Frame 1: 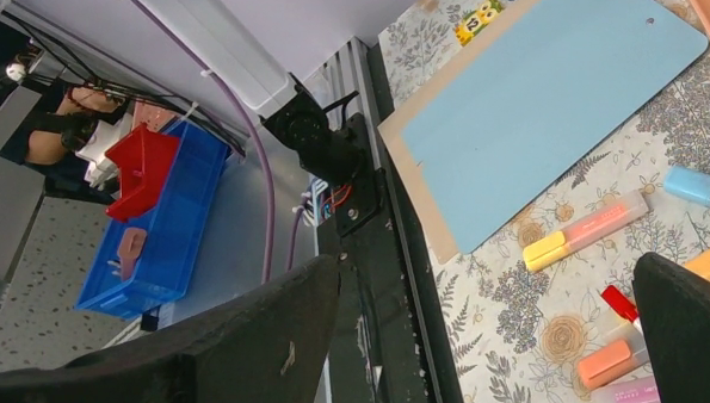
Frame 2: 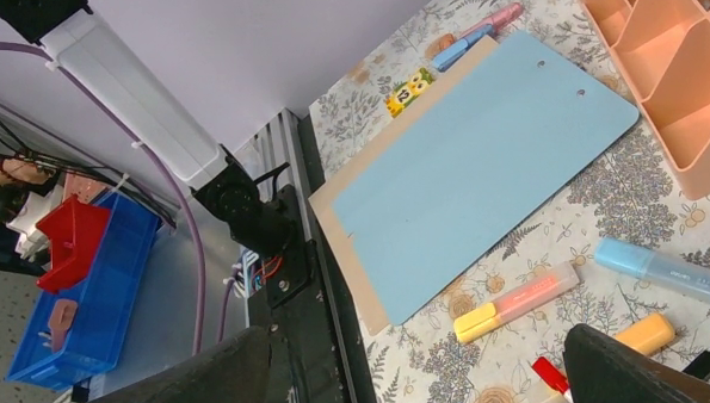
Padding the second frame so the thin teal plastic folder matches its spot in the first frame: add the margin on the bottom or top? Bottom
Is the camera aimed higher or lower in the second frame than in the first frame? Higher
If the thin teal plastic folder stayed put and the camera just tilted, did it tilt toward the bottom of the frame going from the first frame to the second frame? No
